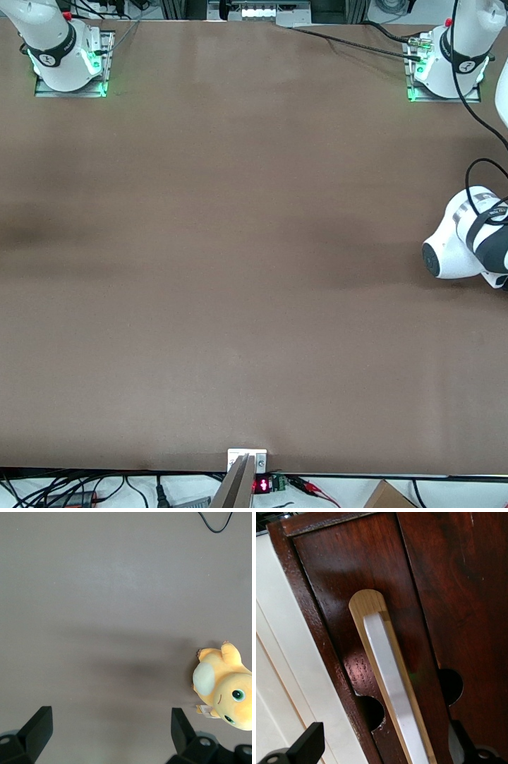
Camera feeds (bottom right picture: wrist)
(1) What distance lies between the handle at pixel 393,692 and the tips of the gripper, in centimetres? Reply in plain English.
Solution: The handle at pixel 393,692 lies roughly 1.7 cm from the fingertips.
